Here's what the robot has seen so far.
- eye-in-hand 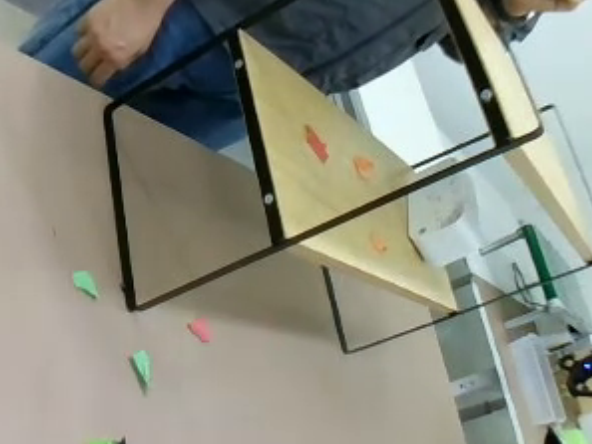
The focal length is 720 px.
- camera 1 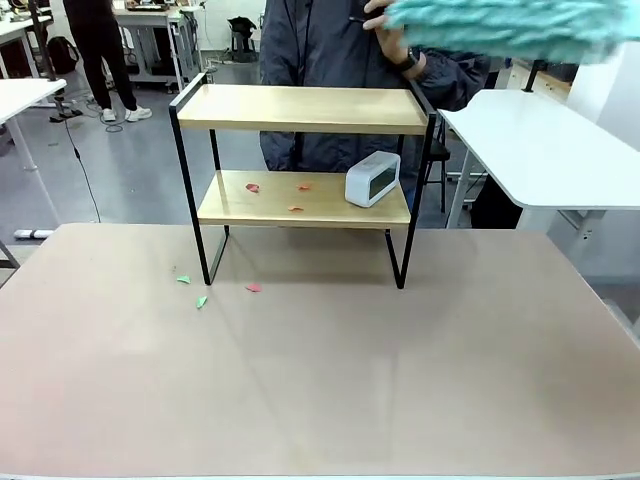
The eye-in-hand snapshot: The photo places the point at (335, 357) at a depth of 0.90m.
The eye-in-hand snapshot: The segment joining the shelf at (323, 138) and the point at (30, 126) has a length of 0.27m.
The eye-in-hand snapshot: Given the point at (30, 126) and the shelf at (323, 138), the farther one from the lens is the shelf at (323, 138).
